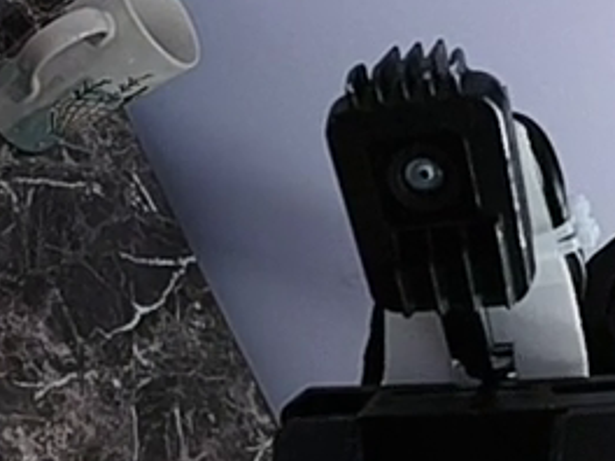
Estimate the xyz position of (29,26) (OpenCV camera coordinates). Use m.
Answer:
(-0.234, -0.171, 0.631)

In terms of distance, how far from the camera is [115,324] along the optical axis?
0.559 m

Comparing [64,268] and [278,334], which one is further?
[278,334]

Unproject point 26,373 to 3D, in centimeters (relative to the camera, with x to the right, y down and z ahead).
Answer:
(-16.8, 8.5, 45.4)

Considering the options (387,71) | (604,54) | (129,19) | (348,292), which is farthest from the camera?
(348,292)

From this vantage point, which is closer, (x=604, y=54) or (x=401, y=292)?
(x=401, y=292)

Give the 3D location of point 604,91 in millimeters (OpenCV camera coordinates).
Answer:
(264, -124, 672)

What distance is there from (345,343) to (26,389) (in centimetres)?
37.6

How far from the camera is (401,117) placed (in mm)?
149

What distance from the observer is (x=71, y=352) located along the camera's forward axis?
0.501 metres

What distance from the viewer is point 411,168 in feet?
0.505

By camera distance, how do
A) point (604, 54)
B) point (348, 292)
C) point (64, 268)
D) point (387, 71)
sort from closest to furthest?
point (387, 71)
point (64, 268)
point (604, 54)
point (348, 292)

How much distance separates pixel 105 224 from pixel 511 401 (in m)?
0.485

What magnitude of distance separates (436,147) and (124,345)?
17.62 inches

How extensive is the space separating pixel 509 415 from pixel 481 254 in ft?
0.117

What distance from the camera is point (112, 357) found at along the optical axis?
0.542 metres

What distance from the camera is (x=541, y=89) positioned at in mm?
688

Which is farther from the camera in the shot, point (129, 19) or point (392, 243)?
point (129, 19)

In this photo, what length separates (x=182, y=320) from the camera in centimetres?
64.7

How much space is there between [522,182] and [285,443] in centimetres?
7.7

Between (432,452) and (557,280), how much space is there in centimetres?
5.0

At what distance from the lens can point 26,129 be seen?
0.533m

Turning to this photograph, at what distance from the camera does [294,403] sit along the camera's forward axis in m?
0.196
